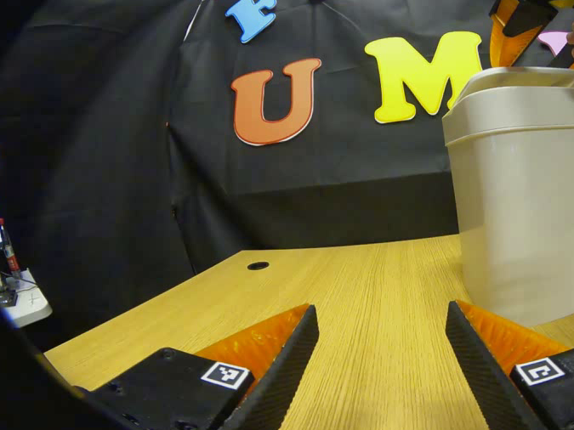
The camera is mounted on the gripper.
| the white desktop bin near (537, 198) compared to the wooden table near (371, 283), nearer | The white desktop bin |
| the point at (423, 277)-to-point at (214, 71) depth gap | 40.2 centimeters |
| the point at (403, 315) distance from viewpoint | 30.6 centimeters |
